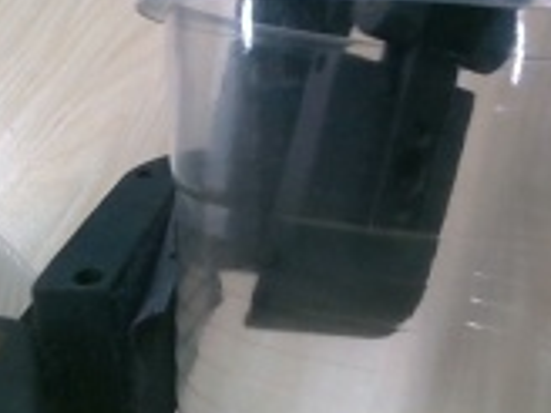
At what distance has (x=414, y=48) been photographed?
5.9 cm

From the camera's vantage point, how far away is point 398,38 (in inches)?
2.33

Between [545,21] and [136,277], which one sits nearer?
[545,21]

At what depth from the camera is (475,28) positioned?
5.8 cm

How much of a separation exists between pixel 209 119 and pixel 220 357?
24 millimetres

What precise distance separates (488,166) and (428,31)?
1.3 centimetres

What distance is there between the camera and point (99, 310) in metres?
0.071

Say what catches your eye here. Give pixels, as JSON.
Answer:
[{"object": "clear cup", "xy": [445, 290]}]

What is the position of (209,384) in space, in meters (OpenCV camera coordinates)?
(-0.006, 0.018, 0.077)

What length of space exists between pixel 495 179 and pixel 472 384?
20mm

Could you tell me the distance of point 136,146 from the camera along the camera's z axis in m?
0.268

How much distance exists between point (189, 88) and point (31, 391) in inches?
1.20

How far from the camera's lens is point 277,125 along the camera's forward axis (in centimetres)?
6.5

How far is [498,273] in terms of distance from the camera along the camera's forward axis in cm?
6.4

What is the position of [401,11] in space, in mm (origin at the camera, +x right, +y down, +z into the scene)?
(10, -16, 59)

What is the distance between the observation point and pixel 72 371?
2.89 inches
